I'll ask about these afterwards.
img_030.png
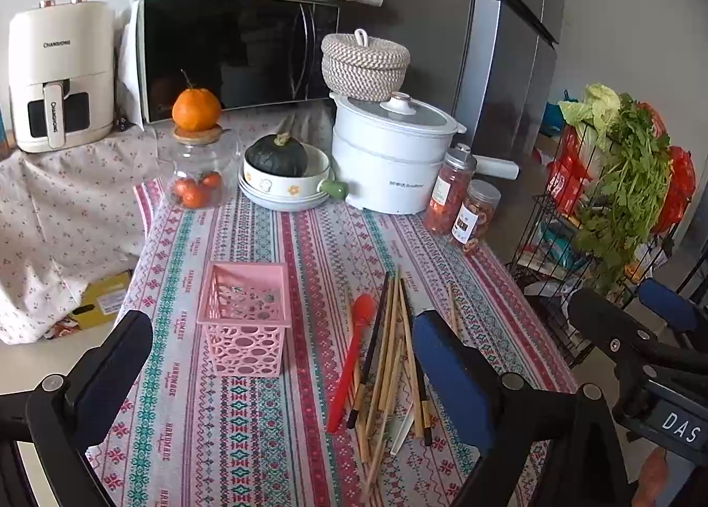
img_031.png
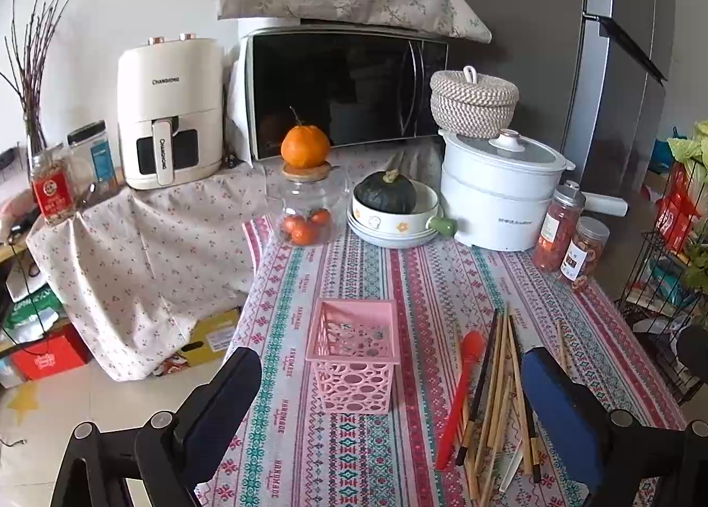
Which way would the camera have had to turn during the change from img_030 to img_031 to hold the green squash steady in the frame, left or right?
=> right
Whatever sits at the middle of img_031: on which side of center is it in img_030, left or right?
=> left
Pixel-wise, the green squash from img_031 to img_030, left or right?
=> left
